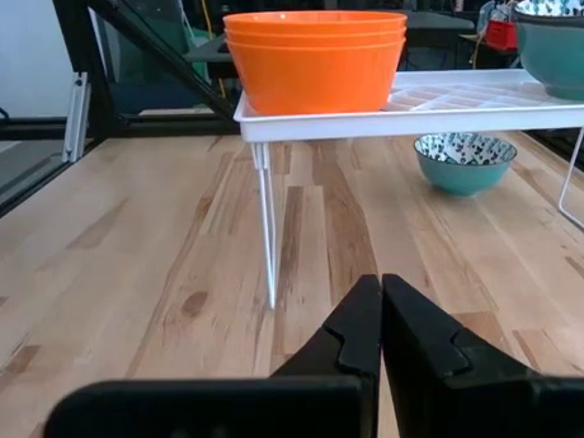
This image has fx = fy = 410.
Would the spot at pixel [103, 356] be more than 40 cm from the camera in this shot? No
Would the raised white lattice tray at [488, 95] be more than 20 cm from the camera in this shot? Yes
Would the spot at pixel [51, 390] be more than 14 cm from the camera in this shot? Yes
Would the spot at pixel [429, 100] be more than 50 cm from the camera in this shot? No
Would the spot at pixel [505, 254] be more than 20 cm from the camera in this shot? Yes
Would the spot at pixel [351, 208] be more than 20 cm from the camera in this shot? Yes
